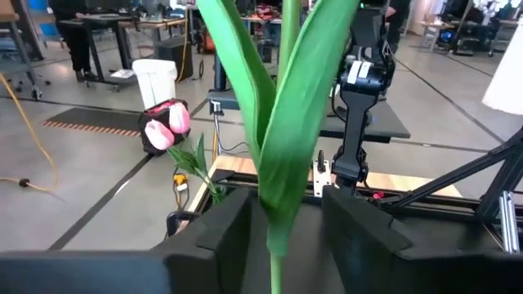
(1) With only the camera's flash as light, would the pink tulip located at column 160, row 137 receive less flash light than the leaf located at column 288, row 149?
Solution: yes
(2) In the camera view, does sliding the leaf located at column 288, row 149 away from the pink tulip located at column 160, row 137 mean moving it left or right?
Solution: right
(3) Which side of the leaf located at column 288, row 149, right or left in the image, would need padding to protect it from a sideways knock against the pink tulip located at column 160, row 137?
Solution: left
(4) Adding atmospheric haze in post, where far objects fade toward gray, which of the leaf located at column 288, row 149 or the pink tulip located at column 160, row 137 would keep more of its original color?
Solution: the leaf
